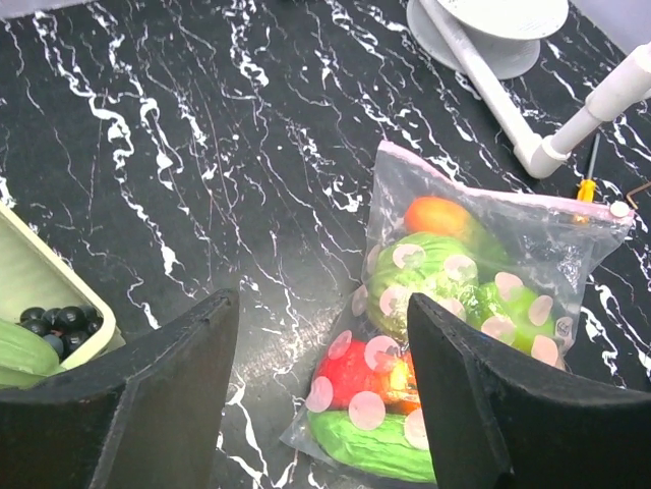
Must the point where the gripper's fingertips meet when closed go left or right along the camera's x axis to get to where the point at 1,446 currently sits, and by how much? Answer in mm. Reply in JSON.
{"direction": "left", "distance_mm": 34}

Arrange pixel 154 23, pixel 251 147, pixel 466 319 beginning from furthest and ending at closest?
pixel 154 23 → pixel 251 147 → pixel 466 319

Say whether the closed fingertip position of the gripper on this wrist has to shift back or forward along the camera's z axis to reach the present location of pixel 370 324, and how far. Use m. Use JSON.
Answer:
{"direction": "forward", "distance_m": 0.197}

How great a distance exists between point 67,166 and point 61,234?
0.248 ft

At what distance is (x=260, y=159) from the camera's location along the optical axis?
47.3 centimetres

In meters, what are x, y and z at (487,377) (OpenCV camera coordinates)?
(0.029, 0.024, 0.078)

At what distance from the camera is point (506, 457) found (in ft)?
0.226

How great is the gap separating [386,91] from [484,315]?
0.330 m

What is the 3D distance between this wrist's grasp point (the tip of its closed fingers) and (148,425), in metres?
0.079

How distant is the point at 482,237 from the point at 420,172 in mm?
94

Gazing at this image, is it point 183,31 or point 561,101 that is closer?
point 183,31

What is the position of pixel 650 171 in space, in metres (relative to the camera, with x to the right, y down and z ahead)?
(0.421, -0.094, 0.561)

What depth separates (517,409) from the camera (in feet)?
0.213

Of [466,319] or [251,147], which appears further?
[251,147]

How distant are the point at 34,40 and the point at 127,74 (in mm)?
114

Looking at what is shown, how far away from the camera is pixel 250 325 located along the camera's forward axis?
1.294 feet

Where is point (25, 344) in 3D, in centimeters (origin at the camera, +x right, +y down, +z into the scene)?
(-18.0, 6.0, 26.2)

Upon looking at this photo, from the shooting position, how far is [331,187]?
47.1cm

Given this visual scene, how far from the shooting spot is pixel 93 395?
62 mm

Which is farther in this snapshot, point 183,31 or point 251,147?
point 183,31

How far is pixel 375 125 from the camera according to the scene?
519 millimetres

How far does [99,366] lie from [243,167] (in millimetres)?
397

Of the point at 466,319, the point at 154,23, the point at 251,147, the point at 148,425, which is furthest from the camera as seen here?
the point at 154,23

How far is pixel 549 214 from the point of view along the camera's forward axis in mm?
426

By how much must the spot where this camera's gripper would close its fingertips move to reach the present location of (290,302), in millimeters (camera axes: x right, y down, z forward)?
(-31, 34, 261)

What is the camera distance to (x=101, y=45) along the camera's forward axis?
1.657 ft

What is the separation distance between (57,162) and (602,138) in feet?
2.127
